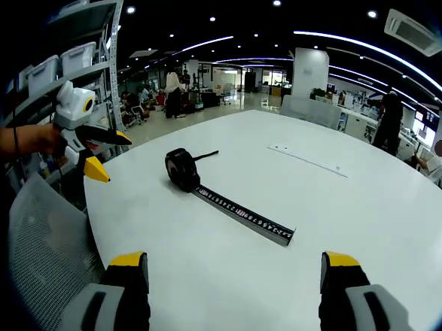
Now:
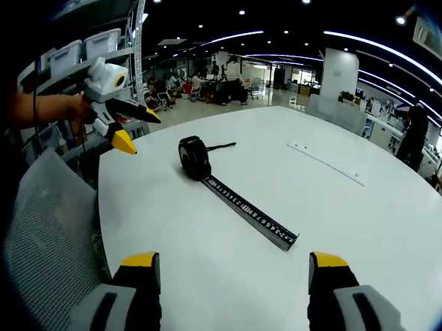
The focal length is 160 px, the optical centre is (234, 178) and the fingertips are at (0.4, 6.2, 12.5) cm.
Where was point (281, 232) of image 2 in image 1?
[279, 230]
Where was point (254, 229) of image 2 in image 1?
[250, 230]
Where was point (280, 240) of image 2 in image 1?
[278, 237]
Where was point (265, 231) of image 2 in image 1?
[262, 231]
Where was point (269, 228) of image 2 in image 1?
[266, 227]
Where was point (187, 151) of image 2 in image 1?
[175, 164]
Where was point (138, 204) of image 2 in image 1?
[129, 221]
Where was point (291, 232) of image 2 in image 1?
[288, 228]
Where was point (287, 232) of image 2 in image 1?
[284, 229]
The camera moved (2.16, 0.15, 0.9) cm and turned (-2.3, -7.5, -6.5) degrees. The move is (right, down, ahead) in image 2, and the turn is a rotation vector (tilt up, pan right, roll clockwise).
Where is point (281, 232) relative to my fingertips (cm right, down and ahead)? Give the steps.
Match in image 1: (279, 230)
Lens distortion: too large to triangulate
Estimated depth ≈ 23.5 cm
Right of the camera ≈ 7.5 cm
Down from the camera ≈ 8.6 cm
From the fingertips = (right, down, depth) - fingertips = (7.5, 8.6, 23.5) - (0.4, 6.2, 12.5) = (7.1, 2.4, 11.0) cm
Would the fingertips close on that exact spot? no
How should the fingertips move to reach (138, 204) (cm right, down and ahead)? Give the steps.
Match in image 1: (129, 221)
Lens distortion: too large to triangulate
Estimated depth ≈ 28.8 cm
Right of the camera ≈ -20.3 cm
Down from the camera ≈ 5.4 cm
From the fingertips = (right, down, depth) - fingertips = (-20.3, 5.4, 28.8) - (0.4, 6.2, 12.5) = (-20.7, -0.8, 16.3) cm
Would the fingertips close on that exact spot? no
